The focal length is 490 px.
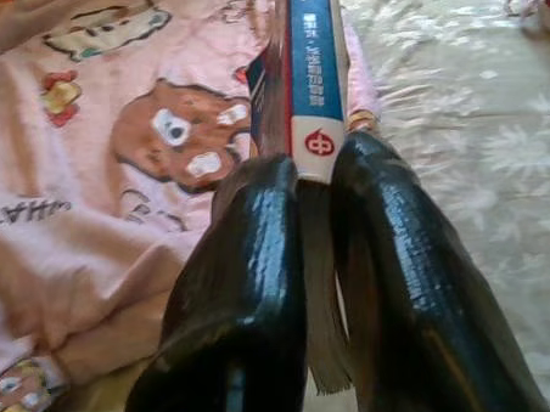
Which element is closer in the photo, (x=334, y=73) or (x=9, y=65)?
(x=334, y=73)

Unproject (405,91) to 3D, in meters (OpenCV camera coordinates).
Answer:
(0.180, -0.158, 0.656)

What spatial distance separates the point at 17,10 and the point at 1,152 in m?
0.416

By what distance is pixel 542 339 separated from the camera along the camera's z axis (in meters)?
0.402

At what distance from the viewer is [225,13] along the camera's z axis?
821 mm

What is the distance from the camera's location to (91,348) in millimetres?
408

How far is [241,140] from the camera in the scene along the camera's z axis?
0.599 meters

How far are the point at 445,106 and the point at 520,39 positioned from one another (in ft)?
0.690

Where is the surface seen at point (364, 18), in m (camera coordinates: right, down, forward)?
(0.151, -0.319, 0.802)

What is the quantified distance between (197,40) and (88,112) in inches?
8.50

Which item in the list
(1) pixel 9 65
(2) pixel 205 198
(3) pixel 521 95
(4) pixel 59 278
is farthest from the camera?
(1) pixel 9 65

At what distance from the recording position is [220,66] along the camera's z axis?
71.9 cm

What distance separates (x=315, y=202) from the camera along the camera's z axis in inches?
3.73

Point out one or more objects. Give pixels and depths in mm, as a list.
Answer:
- book (310,26): 123 mm

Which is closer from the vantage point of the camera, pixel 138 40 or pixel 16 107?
pixel 16 107

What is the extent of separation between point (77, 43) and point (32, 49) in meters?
0.071

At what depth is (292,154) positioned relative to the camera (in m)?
0.097

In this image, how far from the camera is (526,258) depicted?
0.456 meters
